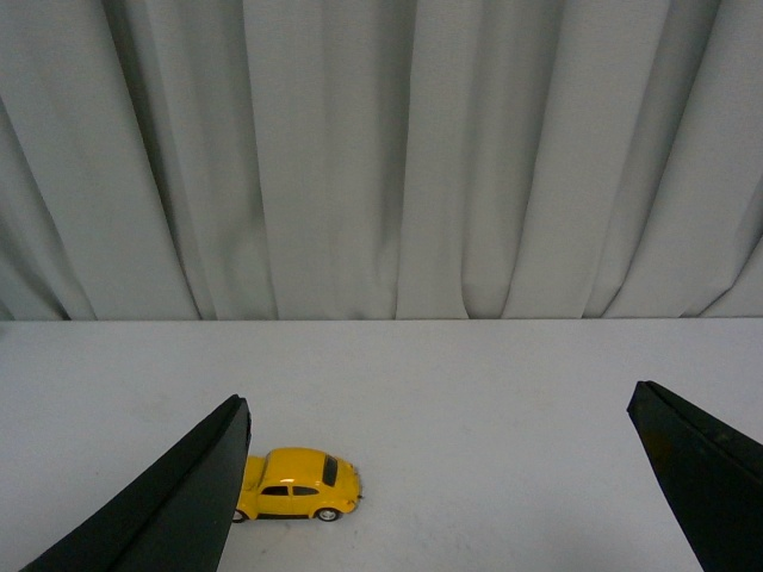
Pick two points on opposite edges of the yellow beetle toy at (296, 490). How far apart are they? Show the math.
Physical span ≈ 4.9 cm
Edge pixels: (296, 448), (297, 517)
Span in pixels = √((297 - 296)² + (517 - 448)²) = 69 px
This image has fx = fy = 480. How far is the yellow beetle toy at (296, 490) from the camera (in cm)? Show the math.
Depth = focal length × physical span / span in pixels = 480 × 4.9 / 69 = 34.1 cm
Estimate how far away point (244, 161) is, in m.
0.47
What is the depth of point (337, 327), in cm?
58.1
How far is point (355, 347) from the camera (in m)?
0.55
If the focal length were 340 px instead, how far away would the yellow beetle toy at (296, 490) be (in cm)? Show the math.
Depth = focal length × physical span / span in pixels = 340 × 4.9 / 69 = 24.1 cm
